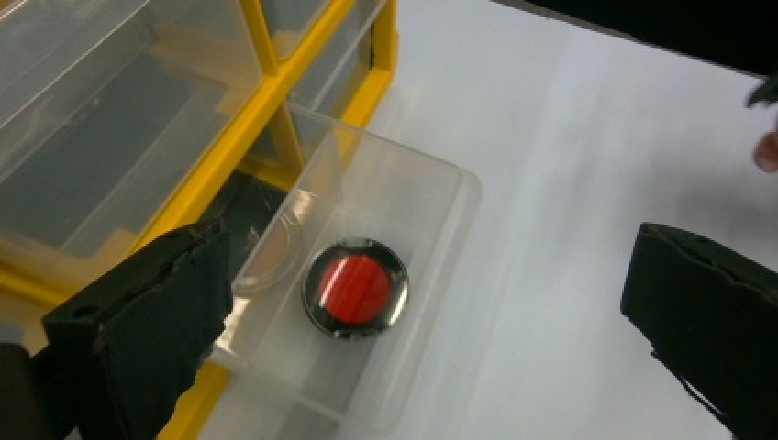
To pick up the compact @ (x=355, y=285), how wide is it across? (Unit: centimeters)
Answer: 6.1cm
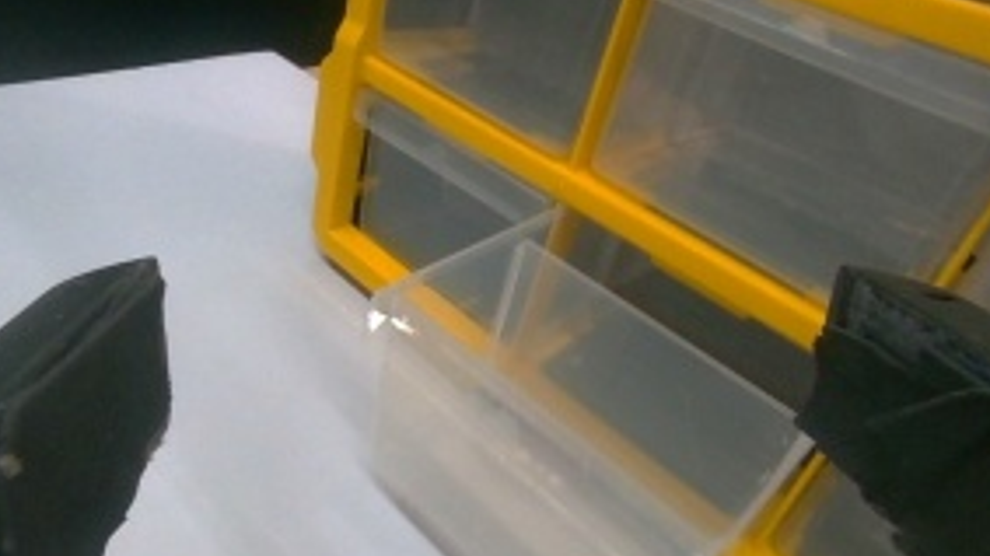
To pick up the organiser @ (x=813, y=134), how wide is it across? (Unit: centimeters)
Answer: 7.8cm
